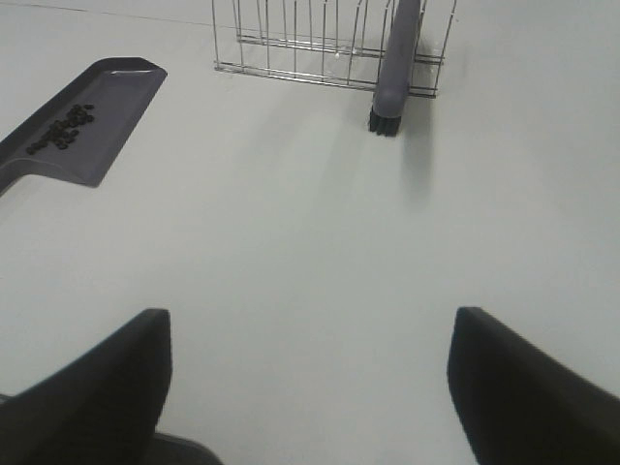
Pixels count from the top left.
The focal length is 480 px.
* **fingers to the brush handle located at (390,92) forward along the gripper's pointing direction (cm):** 33.2
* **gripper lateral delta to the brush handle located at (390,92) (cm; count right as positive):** 7.7
